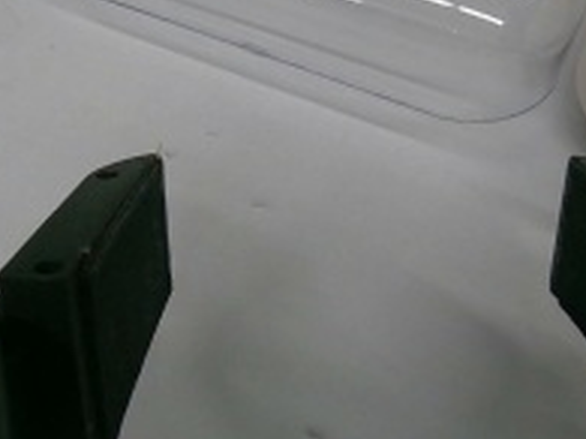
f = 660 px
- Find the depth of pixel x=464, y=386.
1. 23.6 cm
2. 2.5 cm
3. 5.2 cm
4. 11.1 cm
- 4
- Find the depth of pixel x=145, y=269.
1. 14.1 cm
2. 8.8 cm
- 2
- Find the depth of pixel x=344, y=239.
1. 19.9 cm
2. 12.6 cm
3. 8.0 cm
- 2
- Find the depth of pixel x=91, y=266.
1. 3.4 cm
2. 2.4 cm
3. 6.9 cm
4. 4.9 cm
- 3
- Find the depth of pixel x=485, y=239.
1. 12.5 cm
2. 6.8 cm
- 1
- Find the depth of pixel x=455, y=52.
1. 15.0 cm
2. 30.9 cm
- 1
